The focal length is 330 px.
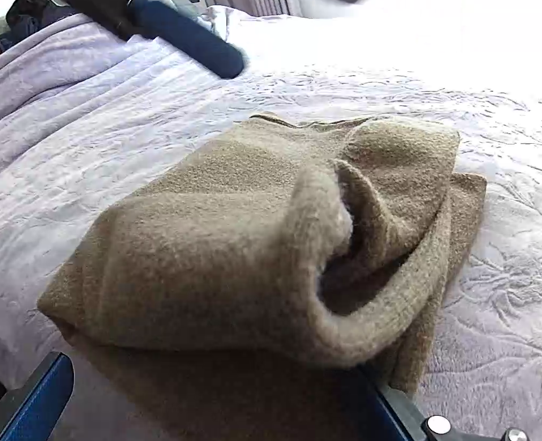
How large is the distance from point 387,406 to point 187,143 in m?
0.326

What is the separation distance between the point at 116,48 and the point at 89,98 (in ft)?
0.843

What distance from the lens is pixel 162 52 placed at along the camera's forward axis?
922 millimetres

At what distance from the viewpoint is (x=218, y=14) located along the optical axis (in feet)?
4.221

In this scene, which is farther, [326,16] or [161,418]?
[326,16]

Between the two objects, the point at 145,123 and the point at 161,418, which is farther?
the point at 145,123

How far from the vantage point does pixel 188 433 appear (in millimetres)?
108

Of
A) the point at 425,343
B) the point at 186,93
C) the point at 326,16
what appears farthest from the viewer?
the point at 326,16

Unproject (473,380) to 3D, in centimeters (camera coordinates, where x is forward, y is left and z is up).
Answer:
(10.4, -8.7, -5.9)

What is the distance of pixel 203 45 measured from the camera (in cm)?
12.3

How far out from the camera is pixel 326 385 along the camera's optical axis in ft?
0.343

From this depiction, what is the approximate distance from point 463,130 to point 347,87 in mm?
189

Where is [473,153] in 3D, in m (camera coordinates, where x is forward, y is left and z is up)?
(0.229, -0.168, 0.058)

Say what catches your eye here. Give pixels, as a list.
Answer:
- fuzzy olive-brown knit sweater (265, 241)

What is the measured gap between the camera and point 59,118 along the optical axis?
63.3cm

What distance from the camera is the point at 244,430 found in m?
0.103

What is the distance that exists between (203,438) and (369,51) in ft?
2.217

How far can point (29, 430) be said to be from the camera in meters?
0.055
